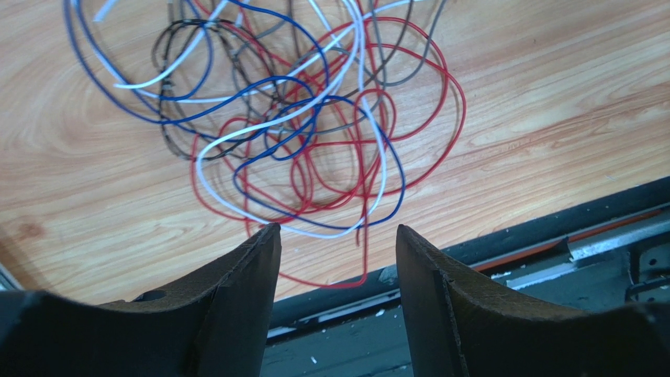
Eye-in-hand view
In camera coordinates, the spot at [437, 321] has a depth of 86 millimetres.
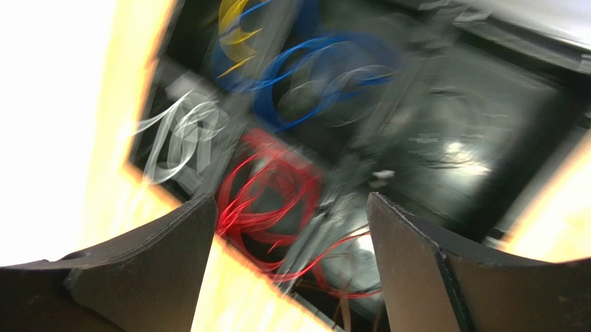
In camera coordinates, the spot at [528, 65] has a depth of 248 millimetres.
